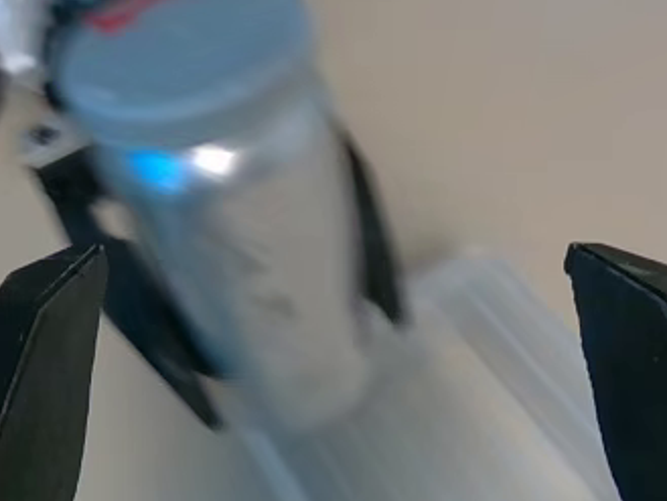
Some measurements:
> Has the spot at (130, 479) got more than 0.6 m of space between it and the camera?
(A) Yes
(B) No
(B)
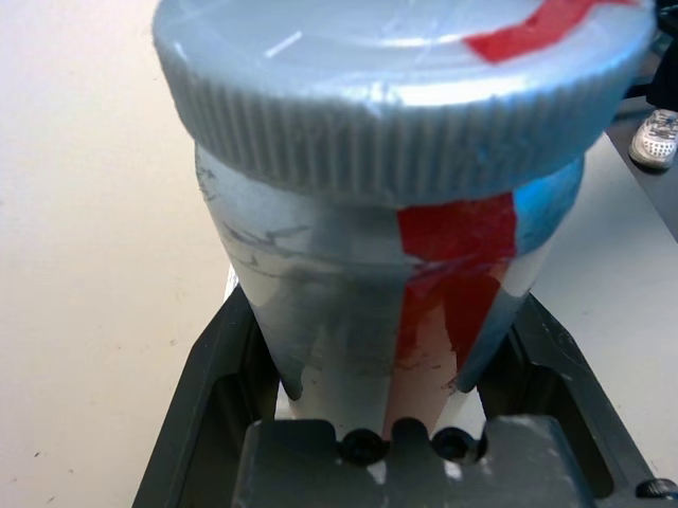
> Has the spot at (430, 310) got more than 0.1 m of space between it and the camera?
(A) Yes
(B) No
(B)
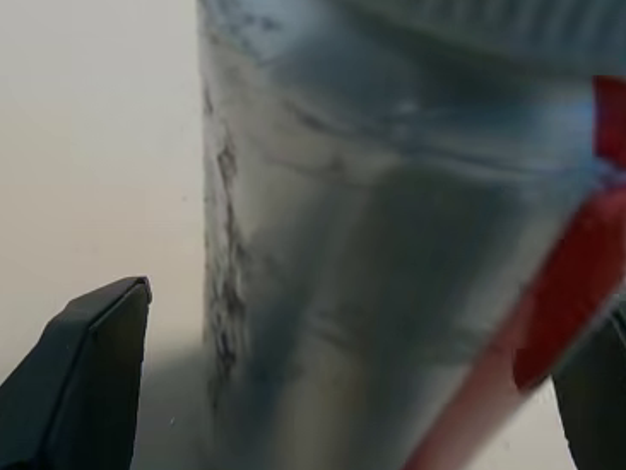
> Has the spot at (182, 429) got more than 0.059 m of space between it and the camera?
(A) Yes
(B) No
(A)
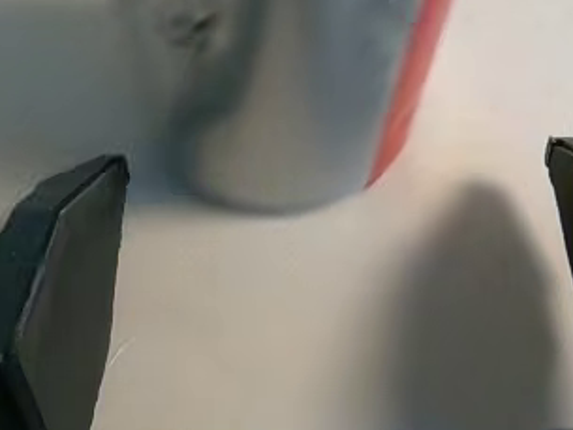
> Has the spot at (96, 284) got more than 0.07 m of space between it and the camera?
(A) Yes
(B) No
(A)
